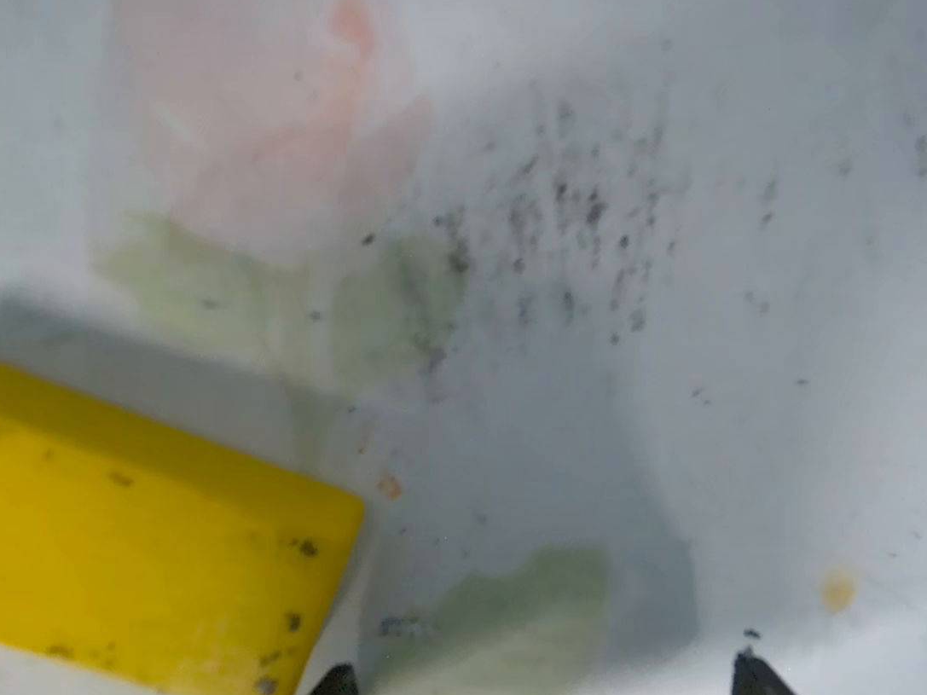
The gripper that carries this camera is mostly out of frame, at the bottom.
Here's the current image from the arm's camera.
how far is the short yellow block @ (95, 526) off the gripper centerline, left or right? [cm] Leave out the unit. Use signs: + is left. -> 5.7
